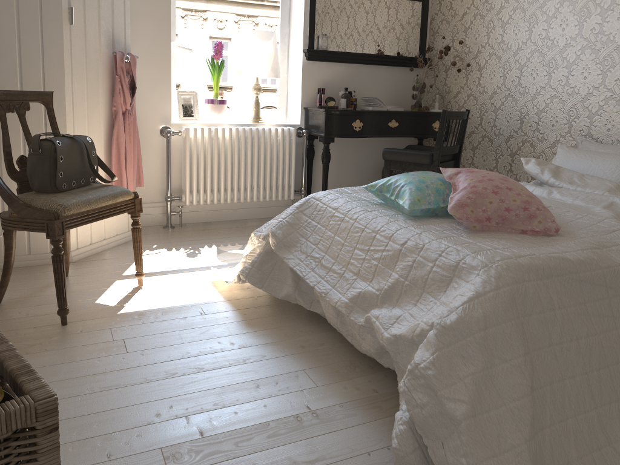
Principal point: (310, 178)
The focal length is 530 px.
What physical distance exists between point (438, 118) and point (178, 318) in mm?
2568

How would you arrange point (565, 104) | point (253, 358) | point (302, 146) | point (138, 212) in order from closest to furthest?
1. point (253, 358)
2. point (138, 212)
3. point (565, 104)
4. point (302, 146)

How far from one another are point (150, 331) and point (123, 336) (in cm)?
10

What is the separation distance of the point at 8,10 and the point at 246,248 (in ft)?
5.24

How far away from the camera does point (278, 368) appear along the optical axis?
1.81 m

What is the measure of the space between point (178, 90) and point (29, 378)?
10.1 ft

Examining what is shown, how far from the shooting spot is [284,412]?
1561mm

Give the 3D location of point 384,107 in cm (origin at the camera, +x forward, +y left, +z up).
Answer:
(396, -55, 53)

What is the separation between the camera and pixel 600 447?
49.5 inches

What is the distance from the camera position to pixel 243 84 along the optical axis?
401cm

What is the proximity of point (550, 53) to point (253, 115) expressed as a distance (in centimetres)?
201

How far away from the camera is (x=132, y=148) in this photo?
311 cm

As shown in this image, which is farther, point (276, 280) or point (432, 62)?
point (432, 62)

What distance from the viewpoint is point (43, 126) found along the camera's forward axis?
8.78 ft

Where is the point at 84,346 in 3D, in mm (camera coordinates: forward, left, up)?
(1911, 807, -601)

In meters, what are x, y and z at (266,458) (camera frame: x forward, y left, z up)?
(1.36, 0.11, -0.71)

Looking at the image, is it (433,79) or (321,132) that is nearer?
(321,132)

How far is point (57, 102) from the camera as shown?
106 inches

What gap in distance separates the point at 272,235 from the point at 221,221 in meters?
1.66

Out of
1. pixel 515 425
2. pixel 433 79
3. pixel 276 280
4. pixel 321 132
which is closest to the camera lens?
pixel 515 425

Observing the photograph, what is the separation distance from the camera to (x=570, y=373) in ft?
4.29

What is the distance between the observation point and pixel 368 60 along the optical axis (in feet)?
13.5

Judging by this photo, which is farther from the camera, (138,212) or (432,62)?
(432,62)
